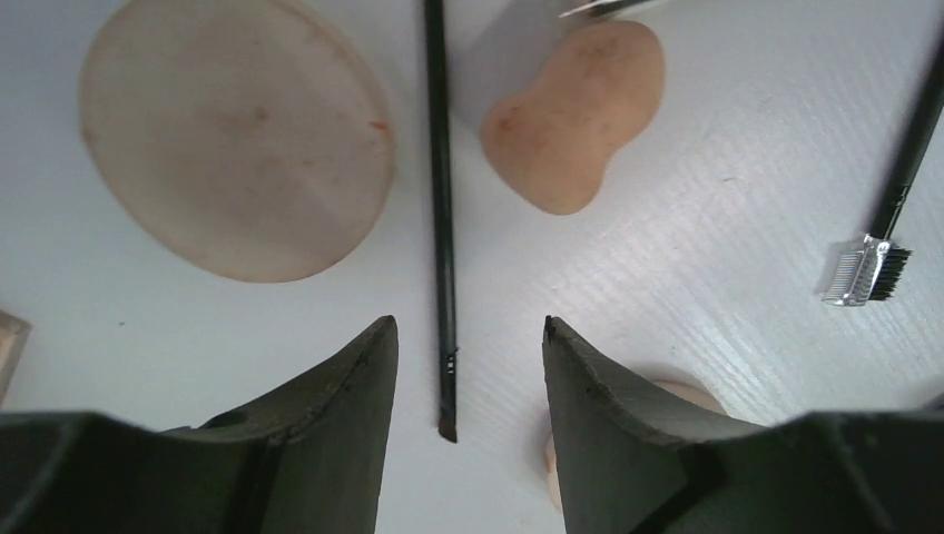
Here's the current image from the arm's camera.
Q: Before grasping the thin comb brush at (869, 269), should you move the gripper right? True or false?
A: true
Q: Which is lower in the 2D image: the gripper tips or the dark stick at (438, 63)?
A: The gripper tips are lower in the 2D image.
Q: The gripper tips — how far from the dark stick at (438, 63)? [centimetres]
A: About 7.9 cm.
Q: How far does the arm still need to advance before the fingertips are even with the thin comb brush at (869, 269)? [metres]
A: 0.031 m from the fingertips.
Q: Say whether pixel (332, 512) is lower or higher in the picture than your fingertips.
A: Pixel (332, 512) is lower in the picture.
